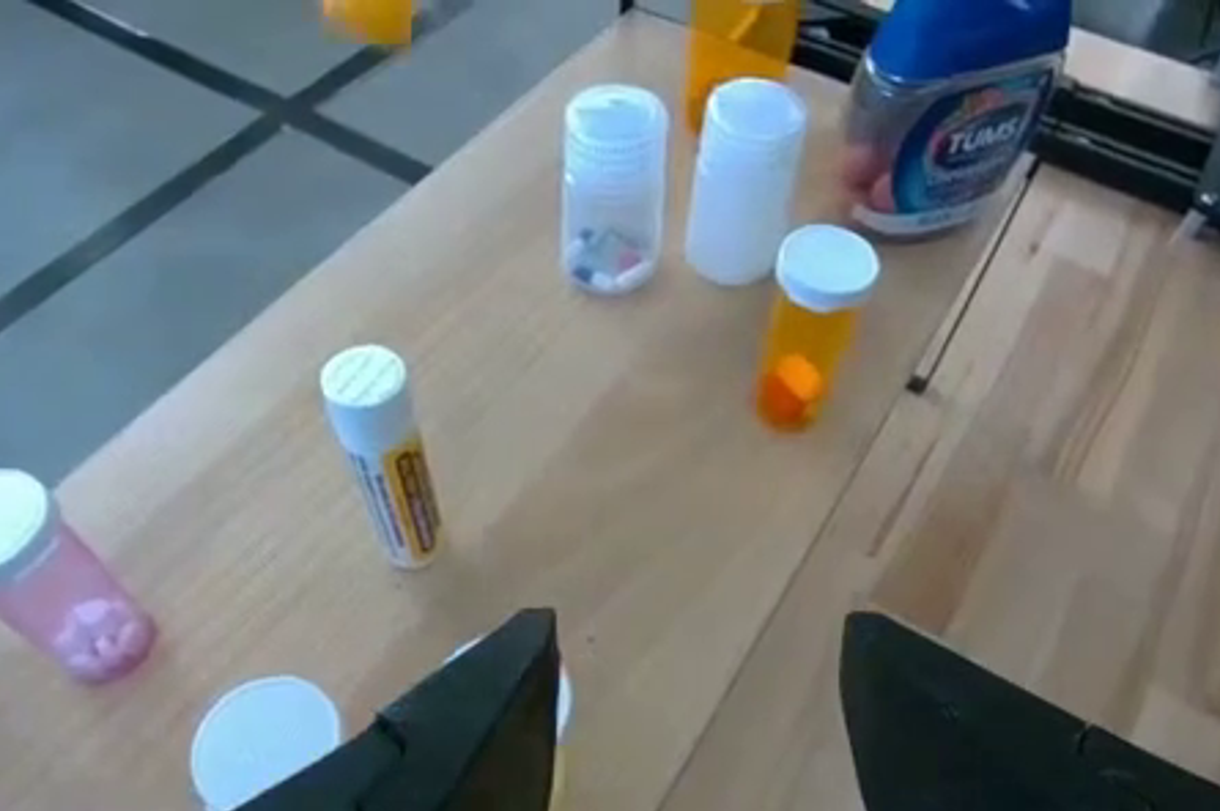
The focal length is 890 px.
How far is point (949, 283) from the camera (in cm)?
32.3
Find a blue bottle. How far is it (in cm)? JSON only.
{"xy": [963, 64], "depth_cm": 27.4}
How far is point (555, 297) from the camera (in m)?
0.307
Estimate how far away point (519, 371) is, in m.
0.288
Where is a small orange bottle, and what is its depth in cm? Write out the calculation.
Position in the image: (725, 58)
Edges: (689, 67), (785, 67)
Apparent size = 785 - 689 = 96 px
Real size ≈ 3.7 cm
Distance from the camera = focal length · real size / apparent size = 890 · 3.7 / 96 = 34.3 cm
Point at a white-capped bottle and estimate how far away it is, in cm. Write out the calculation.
Position in the image: (366, 382)
Edges: (353, 464), (422, 448)
Apparent size = √((422 - 353)² + (464 - 448)²) = 71 px
Real size ≈ 1.6 cm
Distance from the camera = focal length · real size / apparent size = 890 · 1.6 / 71 = 20.1 cm
